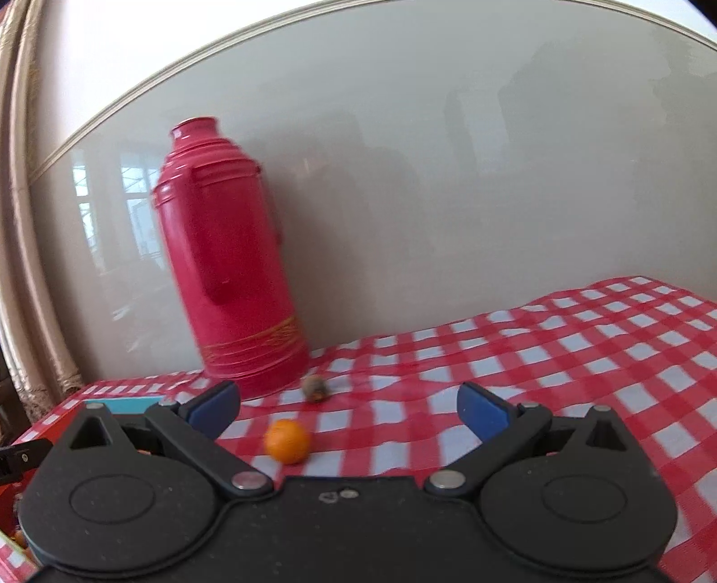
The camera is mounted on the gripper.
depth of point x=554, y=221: 17.9 inches
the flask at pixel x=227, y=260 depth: 13.9 inches
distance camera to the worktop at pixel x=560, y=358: 11.8 inches
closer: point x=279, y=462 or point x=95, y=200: point x=279, y=462
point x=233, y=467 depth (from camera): 2.3 inches
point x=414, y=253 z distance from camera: 19.2 inches
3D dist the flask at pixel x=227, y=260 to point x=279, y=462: 8.6 inches
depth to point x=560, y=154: 16.9 inches
